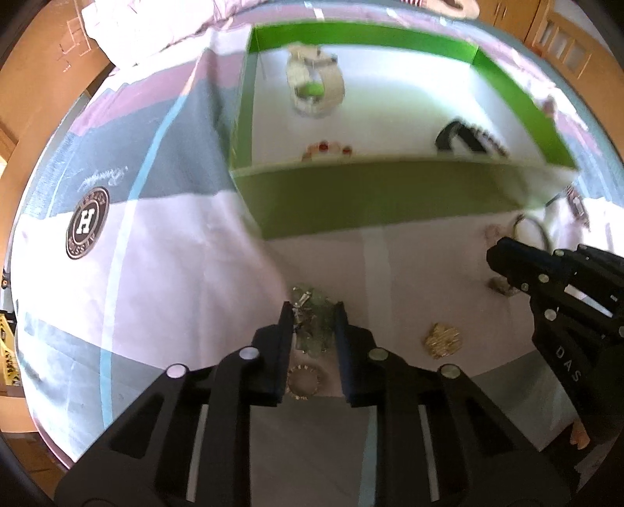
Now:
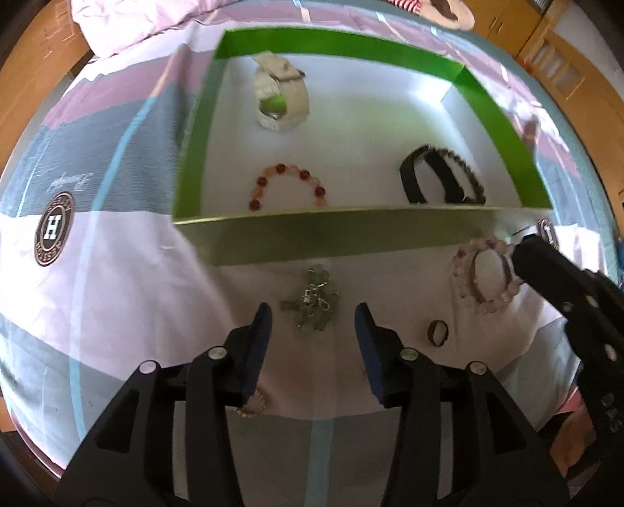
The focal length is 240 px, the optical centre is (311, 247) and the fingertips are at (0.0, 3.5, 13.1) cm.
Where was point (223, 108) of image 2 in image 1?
[260, 95]
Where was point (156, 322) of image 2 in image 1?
[201, 302]
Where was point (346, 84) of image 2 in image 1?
[371, 70]
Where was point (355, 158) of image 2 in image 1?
[392, 135]
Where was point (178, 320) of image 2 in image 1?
[224, 298]
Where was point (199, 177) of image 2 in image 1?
[246, 145]
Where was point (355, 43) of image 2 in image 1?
[372, 32]
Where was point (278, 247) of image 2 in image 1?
[327, 215]
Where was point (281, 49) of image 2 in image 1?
[308, 42]
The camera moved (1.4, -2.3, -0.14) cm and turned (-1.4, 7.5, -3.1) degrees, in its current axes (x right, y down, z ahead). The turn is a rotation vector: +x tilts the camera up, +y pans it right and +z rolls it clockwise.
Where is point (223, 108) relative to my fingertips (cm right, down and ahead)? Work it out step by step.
Match in image 1: (260, 95)
Lens distortion: too large to triangulate
Estimated depth ≈ 16.8 cm
Right of the camera ≈ -7.5 cm
Down from the camera ≈ -11.7 cm
From the fingertips = (right, down, depth) - fingertips = (-7.5, -11.7, 16.8) - (0.0, 3.5, 13.1) = (-7.5, -15.2, 3.7) cm
Between the fingers? no
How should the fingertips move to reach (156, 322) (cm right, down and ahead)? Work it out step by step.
Match in image 1: (201, 302)
Lens distortion: too large to triangulate
Estimated depth ≈ 13.2 cm
Right of the camera ≈ -10.5 cm
Down from the camera ≈ 5.1 cm
From the fingertips = (right, down, depth) - fingertips = (-10.5, 5.1, 13.2) - (0.0, 3.5, 13.1) = (-10.5, 1.6, 0.1) cm
Between the fingers? no
